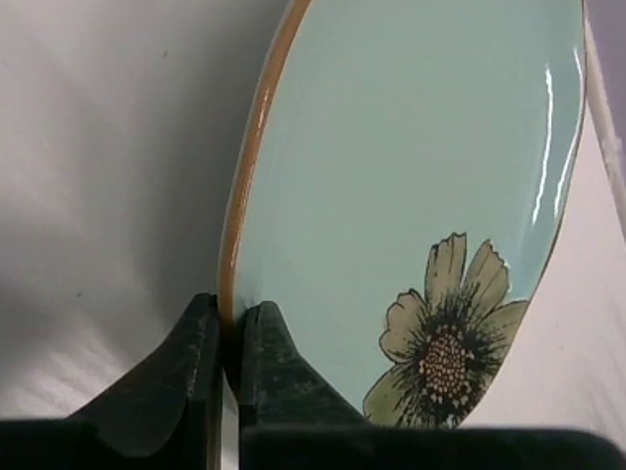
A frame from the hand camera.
I need to know: is pixel [350, 5] nearer the camera than pixel [194, 332] is?
nope
how far between pixel [99, 98] and pixel [278, 137]
Answer in mm.
49
How far is pixel [402, 87] to pixel [350, 5]? Answer in mm.
37
how about pixel [182, 402], is it farther than 43 millimetres from the camera
yep
what is distance of pixel [278, 137] to the camera
Answer in mm.
166
